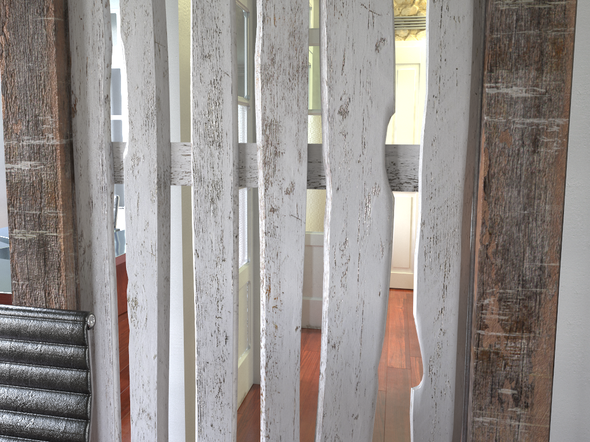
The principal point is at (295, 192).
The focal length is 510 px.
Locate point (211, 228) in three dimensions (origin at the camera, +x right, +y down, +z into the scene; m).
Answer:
(-0.23, 0.10, 1.38)

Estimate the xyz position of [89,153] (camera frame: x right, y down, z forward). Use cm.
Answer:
(-57, -11, 143)

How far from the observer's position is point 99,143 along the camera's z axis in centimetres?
142

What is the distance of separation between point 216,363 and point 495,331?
74cm

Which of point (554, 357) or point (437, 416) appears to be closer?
point (554, 357)

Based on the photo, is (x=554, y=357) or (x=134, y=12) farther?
(x=134, y=12)

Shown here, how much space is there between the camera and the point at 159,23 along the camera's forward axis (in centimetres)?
136

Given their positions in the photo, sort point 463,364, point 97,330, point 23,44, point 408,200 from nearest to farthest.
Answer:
1. point 463,364
2. point 23,44
3. point 97,330
4. point 408,200

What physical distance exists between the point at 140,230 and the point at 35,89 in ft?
1.57

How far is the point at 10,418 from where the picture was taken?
112 centimetres

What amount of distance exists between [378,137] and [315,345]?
2.52 meters

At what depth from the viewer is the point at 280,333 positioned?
4.51 feet

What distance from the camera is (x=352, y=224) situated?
1.31 m

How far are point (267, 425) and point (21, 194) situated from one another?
0.95 meters

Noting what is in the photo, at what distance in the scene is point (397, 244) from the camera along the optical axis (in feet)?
15.6

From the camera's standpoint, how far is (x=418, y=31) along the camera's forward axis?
4559 mm

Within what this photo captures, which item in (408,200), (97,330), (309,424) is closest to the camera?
(97,330)

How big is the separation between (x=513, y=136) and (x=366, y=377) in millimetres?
711

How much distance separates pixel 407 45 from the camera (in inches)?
180

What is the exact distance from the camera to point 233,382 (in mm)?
1419

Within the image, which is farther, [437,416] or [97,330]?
[97,330]

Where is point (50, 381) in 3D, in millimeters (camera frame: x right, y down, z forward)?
(-535, 415, 1118)

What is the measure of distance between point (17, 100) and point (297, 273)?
2.98ft
